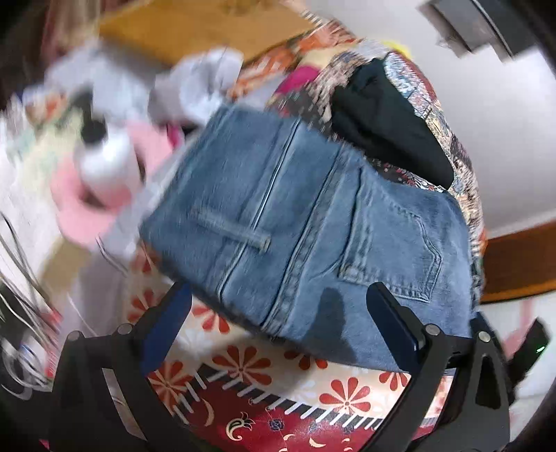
Camera-to-point (430, 162) range? Answer in a sentence.
=> It's 28.4 cm away.
How far is the white bottle @ (107, 159) from where the picture was taken? Tell me briefly.
=> Maybe 14.3 cm.
Give me the range from the camera to the jeans @ (312, 222). Tell me briefly.
=> Close to 14.2 cm.
